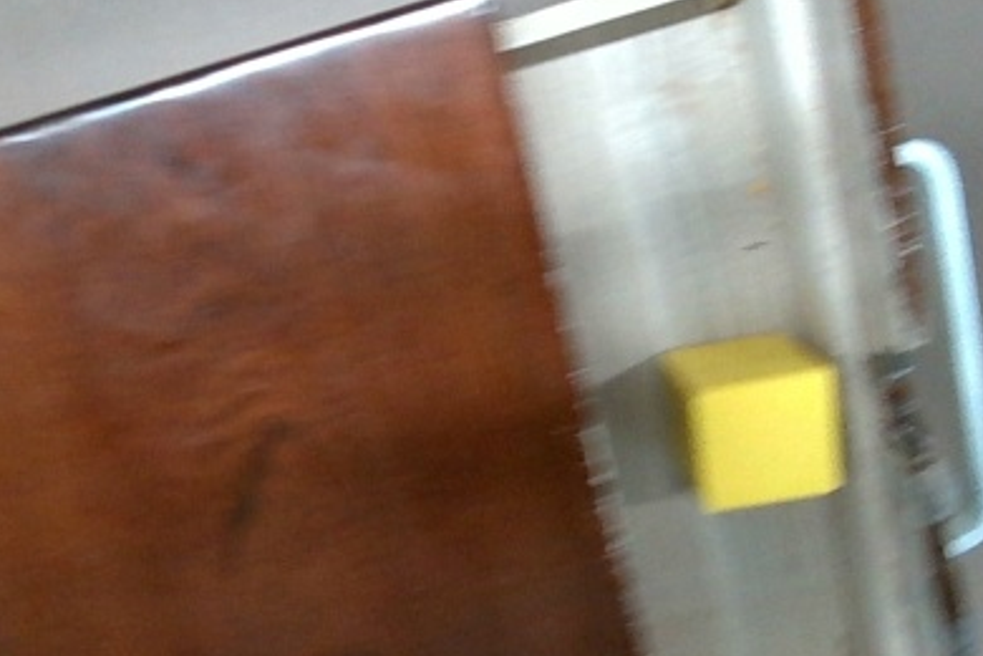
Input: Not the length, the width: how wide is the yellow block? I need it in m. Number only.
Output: 0.055
